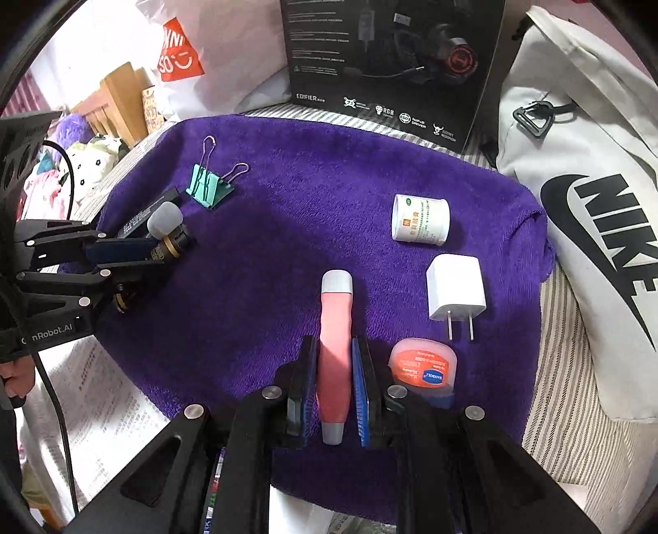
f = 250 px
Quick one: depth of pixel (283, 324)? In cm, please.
13.3

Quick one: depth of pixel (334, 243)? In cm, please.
15.6

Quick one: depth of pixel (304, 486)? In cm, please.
9.2

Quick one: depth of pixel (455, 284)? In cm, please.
11.4

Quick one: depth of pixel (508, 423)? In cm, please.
7.9

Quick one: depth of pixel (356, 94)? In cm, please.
21.2

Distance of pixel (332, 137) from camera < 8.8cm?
no

